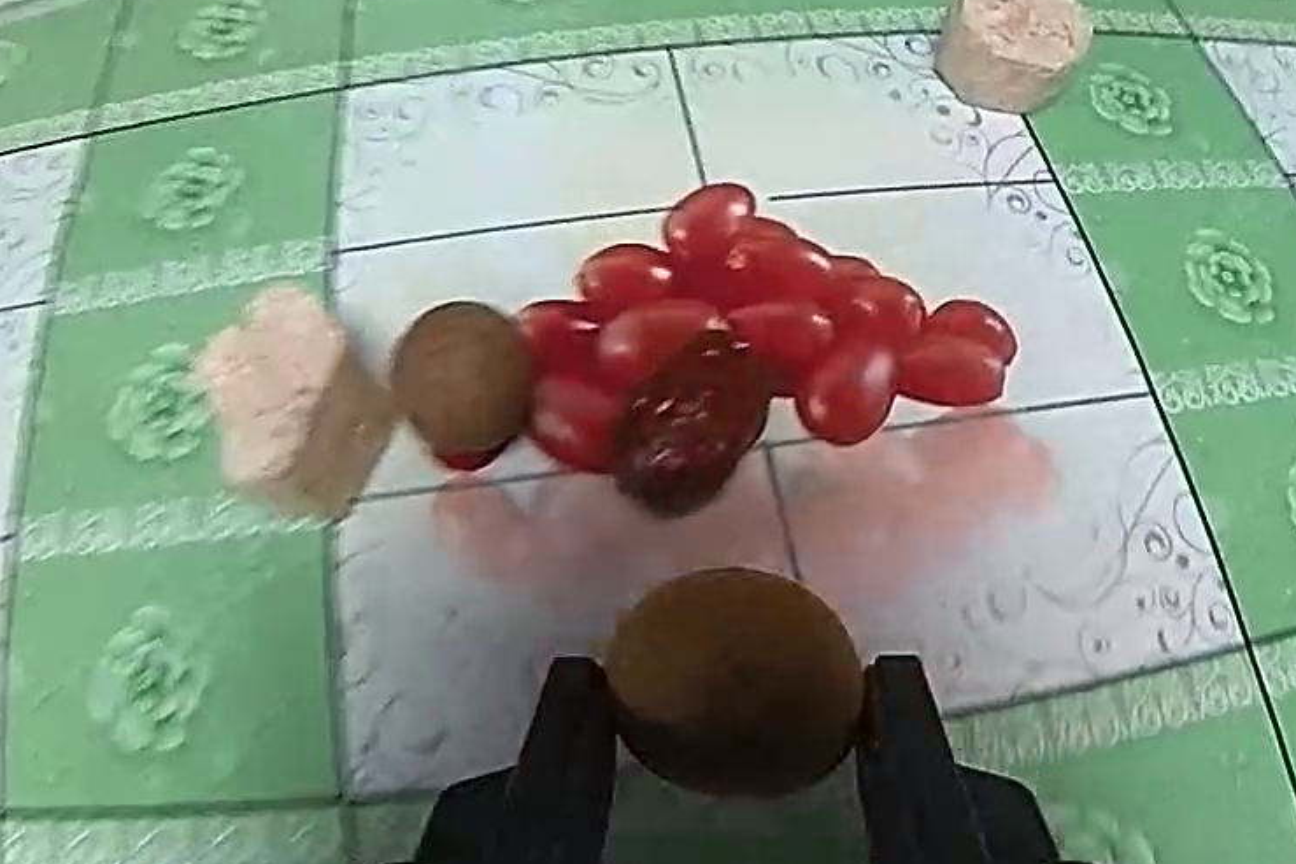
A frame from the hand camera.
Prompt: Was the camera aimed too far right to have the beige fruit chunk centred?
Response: yes

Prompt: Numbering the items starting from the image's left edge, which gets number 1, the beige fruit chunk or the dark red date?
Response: the beige fruit chunk

